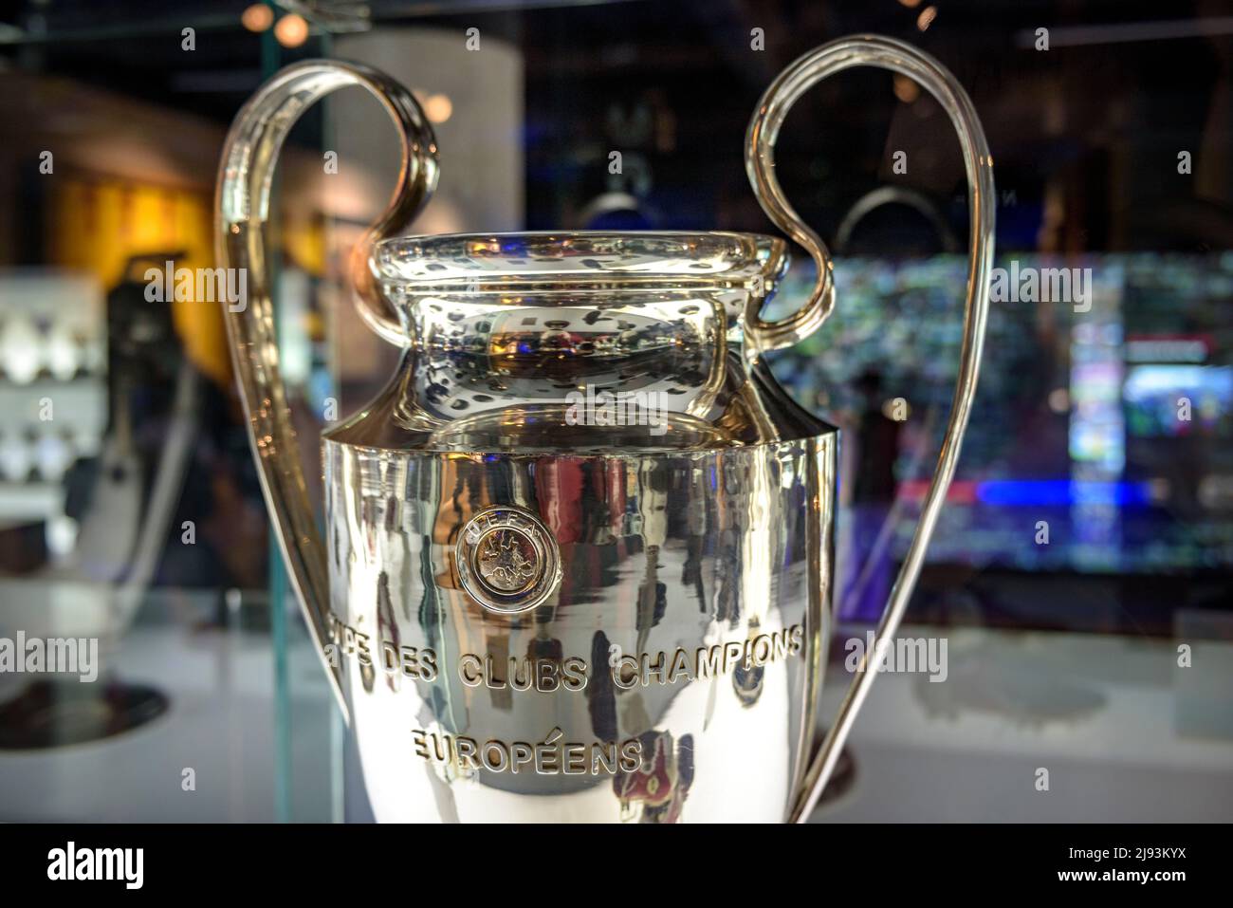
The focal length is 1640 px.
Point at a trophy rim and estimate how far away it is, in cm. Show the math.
Pixel: (579, 257)
Edges: (375, 261), (785, 257)
Size in pixels = sqrt((785 - 375)^2 + (261 - 257)^2) = 410 px
True size ≈ 25.0 cm
Distance = focal length * true size / size in pixels = 1640 * 25.0 / 410 = 100.0 cm
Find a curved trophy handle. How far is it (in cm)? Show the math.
Pixel: (825, 300)
Edges: (806, 818), (868, 35)
Size in pixels = sqrt((868 - 806)^2 + (818 - 35)^2) = 785 px
True size ≈ 52.3 cm
Distance = focal length * true size / size in pixels = 1640 * 52.3 / 785 = 109.3 cm
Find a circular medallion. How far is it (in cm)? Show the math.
Pixel: (508, 559)
Edges: (475, 516), (541, 602)
Size in pixels = sqrt((541 - 475)^2 + (602 - 516)^2) = 108 px
True size ≈ 6.5 cm
Distance = focal length * true size / size in pixels = 1640 * 6.5 / 108 = 98.7 cm
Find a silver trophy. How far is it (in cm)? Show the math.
Pixel: (575, 492)
Edges: (408, 91), (624, 820)
Size in pixels = sqrt((624 - 408)^2 + (820 - 91)^2) = 760 px
True size ≈ 47.2 cm
Distance = focal length * true size / size in pixels = 1640 * 47.2 / 760 = 101.9 cm
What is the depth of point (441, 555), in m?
0.998
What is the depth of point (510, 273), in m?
1.001
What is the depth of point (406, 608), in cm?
102.1
